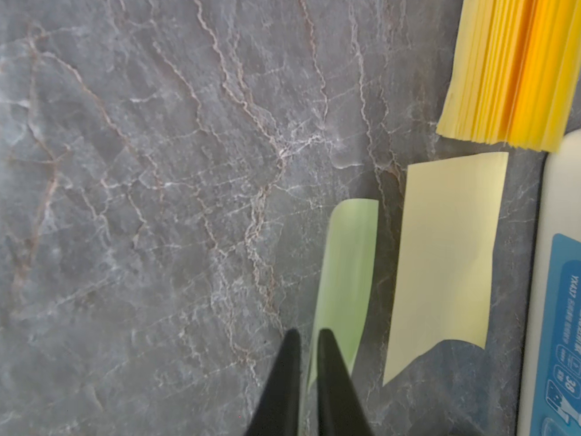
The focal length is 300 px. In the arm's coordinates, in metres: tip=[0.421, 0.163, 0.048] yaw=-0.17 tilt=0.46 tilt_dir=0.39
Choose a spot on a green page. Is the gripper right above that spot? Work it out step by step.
Green page: at (347, 267)
Going straight down, the gripper lands at: (272, 281)
Offset right in the image ≈ 0.033 m
Offset up in the image ≈ 0.003 m
Image right, in the arm's axes = (cos(yaw), sin(yaw)) = (cos(-0.17), sin(-0.17)) = (0.986, -0.169)
Image up, in the arm's axes = (-sin(yaw), cos(yaw)) = (0.169, 0.986)
Move = offset right · image right + offset up · image up = 0.033 · (0.986, -0.169) + 0.003 · (0.169, 0.986) = (0.033, -0.003) m
Goal = tip + move = (0.421, 0.163) + (0.033, -0.003) = (0.454, 0.160) m
Length of the move = √(0.033² + (-0.003)²) = 0.033 m
Lined up (within 0.02 m)? 0.033 ≥ 0.02, so no
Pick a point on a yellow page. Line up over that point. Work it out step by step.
Yellow page: at (447, 250)
Going straight down, the gripper lands at: (272, 281)
Offset right in the image ≈ 0.092 m
Offset up in the image ≈ 0.000 m
Image right, in the arm's axes = (cos(yaw), sin(yaw)) = (cos(-0.17), sin(-0.17)) = (0.986, -0.169)
Image up, in the arm's axes = (-sin(yaw), cos(yaw)) = (0.169, 0.986)
Move = offset right · image right + offset up · image up = 0.092 · (0.986, -0.169) + 0.000 · (0.169, 0.986) = (0.091, -0.016) m
Goal = tip + move = (0.421, 0.163) + (0.091, -0.016) = (0.512, 0.147) m
Length of the move = √(0.091² + (-0.016)²) = 0.092 m
Lined up before the move (within 0.02 m)? 0.092 ≥ 0.02, so no
